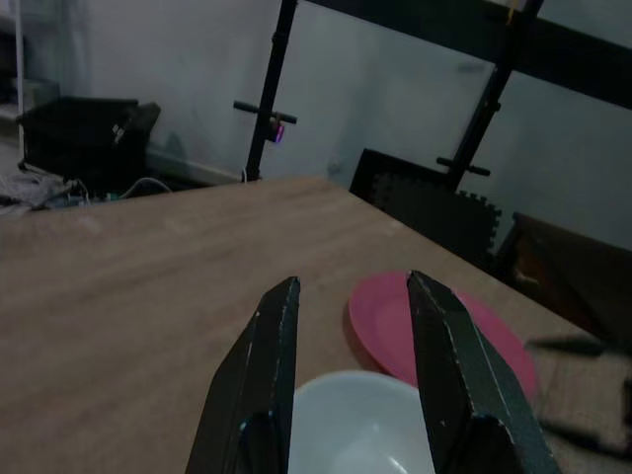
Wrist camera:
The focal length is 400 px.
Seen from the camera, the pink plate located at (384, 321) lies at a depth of 18.1 in.
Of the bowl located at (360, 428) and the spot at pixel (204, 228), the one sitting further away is the spot at pixel (204, 228).
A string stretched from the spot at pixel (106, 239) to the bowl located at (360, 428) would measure 13.5 in.
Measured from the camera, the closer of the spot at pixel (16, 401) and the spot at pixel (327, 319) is the spot at pixel (16, 401).
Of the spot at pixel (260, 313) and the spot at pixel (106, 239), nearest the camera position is the spot at pixel (260, 313).
